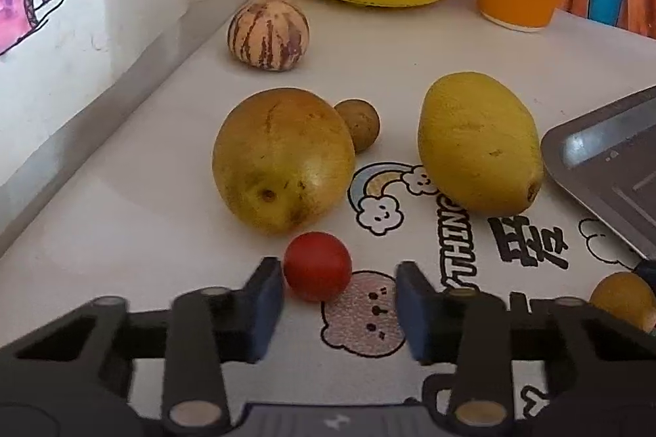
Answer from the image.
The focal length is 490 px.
I need the width of the purple-striped melon.
A) 0.10 m
B) 0.05 m
C) 0.18 m
D) 0.36 m
=> B
For the big yellow fruit seen at 285,157, is its width over 0.07 m?
A) Yes
B) No
=> B
The purple-striped melon and the cherry tomato: which of them is farther from the lens?
A) the cherry tomato
B) the purple-striped melon
=> B
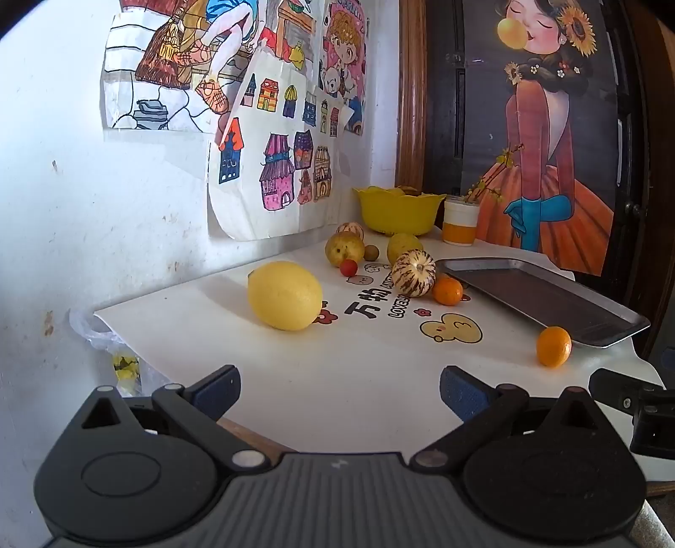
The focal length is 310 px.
I need the width of the large yellow lemon seen at 284,294.
A) 0.04 m
B) 0.06 m
C) 0.09 m
=> B
The metal tray and the yellow bowl: which of them is farther from the lens?
A) the metal tray
B) the yellow bowl
=> B
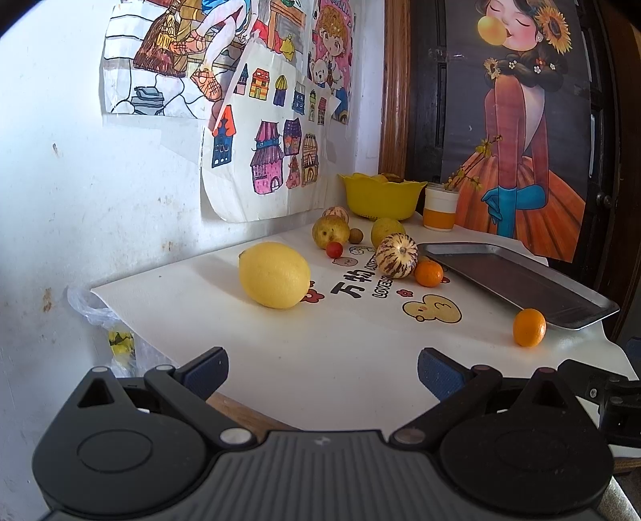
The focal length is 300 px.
The yellow bowl and the metal tray: which of them is farther from the lens?
A) the metal tray
B) the yellow bowl
=> B
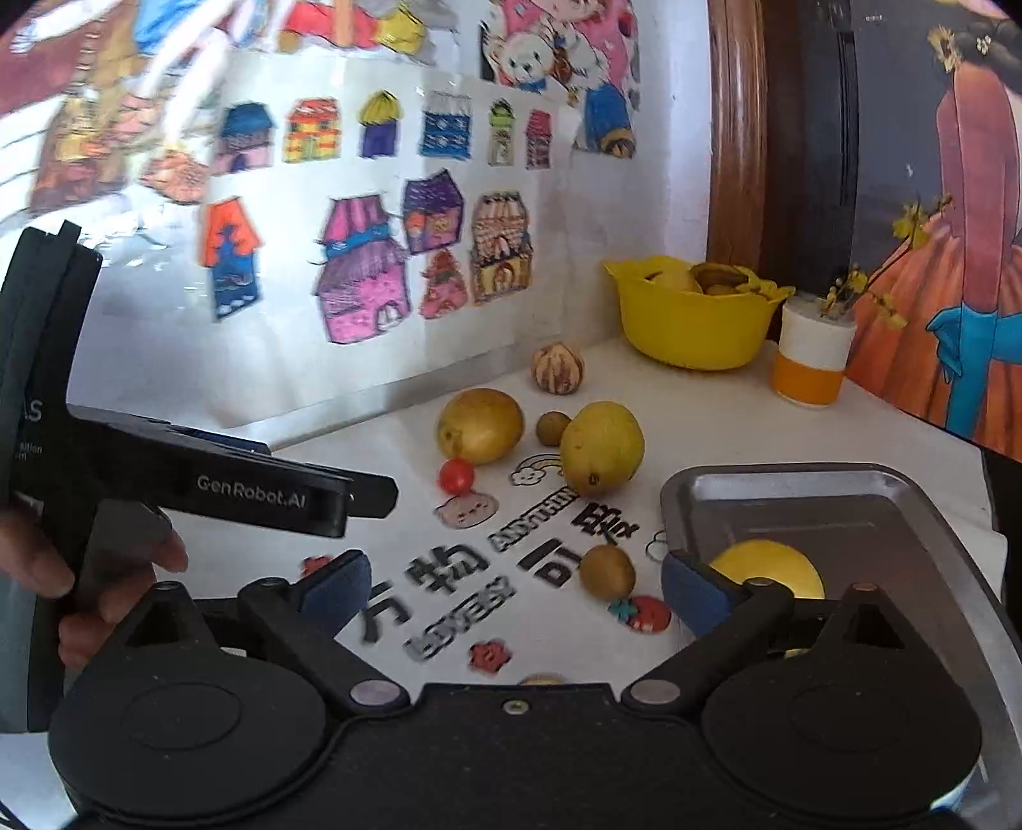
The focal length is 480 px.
The metal tray and the yellow bowl: which of them is farther from the lens?
A) the metal tray
B) the yellow bowl
=> B
